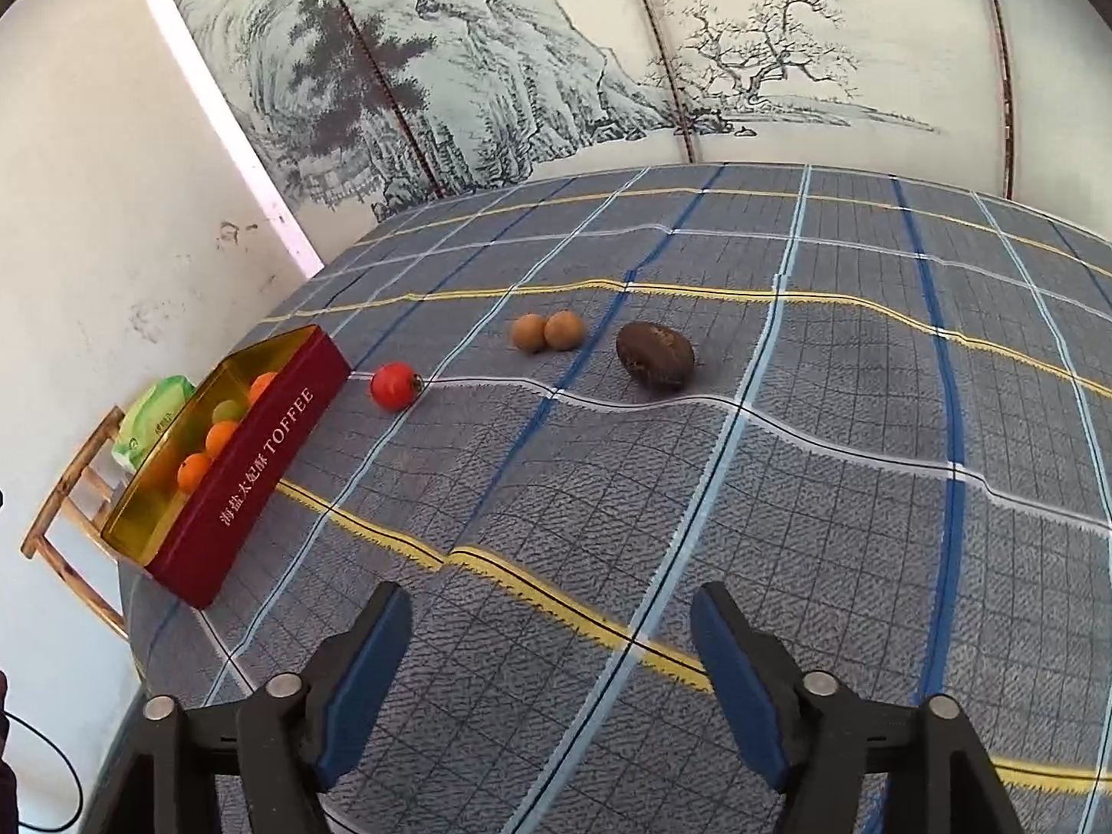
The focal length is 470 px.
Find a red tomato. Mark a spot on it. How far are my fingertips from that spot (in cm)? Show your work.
Where the fingertips would meet: pixel (553, 597), depth ≈ 12.9 cm
Red tomato: pixel (393, 386), depth ≈ 28.7 cm
Forward = object depth - fingertip depth = 28.7 - 12.9 = 15.8 cm
Right of the fingertips ≈ -10.1 cm
Down from the fingertips ≈ -8.8 cm
Straight-line distance = sqrt(forward^2 + right^2 + down^2) = sqrt(15.8^2 + (-10.1)^2 + (-8.8)^2) = 20.7 cm
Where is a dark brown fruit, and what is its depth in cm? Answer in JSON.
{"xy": [654, 355], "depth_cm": 21.9}
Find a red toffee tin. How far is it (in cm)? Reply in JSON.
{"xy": [246, 474], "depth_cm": 27.5}
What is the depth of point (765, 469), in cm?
18.3
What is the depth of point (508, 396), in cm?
26.6
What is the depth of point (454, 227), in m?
0.567
